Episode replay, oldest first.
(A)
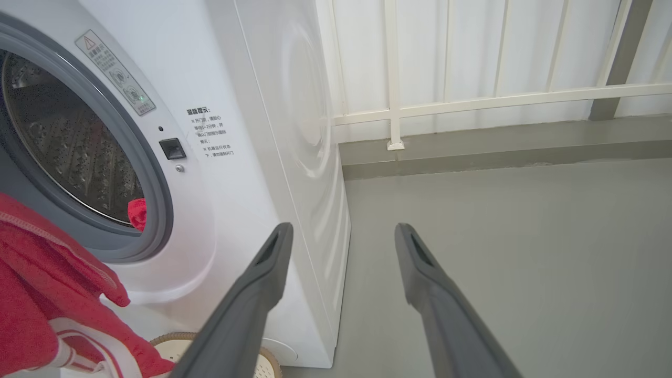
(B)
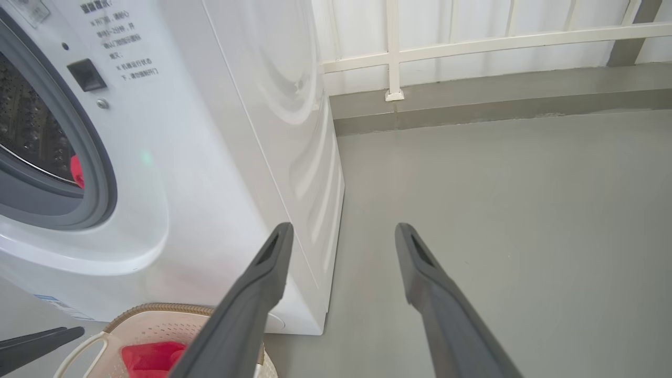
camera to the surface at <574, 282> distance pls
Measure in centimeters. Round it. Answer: 47
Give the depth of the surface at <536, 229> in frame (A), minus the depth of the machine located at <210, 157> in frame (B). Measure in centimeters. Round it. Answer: 53
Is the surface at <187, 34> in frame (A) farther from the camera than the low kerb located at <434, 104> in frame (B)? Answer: No
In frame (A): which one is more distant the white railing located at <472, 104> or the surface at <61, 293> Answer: white railing located at <472, 104>
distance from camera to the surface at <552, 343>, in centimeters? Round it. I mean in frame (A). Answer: 48
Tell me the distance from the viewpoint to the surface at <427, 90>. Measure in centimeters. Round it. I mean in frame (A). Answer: 113
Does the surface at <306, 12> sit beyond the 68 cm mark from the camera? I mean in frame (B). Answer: No
